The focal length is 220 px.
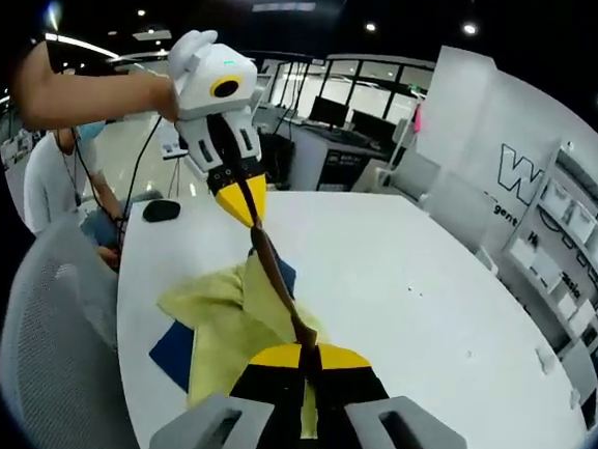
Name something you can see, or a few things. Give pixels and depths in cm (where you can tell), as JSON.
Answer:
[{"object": "dark template", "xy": [172, 353], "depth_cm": 22.4}, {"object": "grey mesh chair", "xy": [57, 346]}]

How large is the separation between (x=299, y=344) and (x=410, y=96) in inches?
156.61

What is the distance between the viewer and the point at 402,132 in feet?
7.516

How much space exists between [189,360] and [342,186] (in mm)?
2484

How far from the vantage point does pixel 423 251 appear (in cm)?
64.0

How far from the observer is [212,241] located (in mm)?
442

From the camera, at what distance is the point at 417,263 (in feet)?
1.852

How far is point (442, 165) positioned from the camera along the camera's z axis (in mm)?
2040

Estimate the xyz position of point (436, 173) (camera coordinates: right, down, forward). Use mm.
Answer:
(1469, -577, 1978)

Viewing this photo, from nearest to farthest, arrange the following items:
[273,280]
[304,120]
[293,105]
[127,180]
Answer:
[273,280], [127,180], [304,120], [293,105]

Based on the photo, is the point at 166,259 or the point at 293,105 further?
the point at 293,105

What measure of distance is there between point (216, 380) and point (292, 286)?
0.209 m

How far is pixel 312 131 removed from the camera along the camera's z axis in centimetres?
235.1

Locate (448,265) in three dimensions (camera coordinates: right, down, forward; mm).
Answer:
(506, 131, 609)

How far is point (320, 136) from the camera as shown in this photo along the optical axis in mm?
2192

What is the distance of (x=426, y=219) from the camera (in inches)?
36.16

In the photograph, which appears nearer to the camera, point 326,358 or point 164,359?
point 326,358

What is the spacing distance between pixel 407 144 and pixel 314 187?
4.268ft
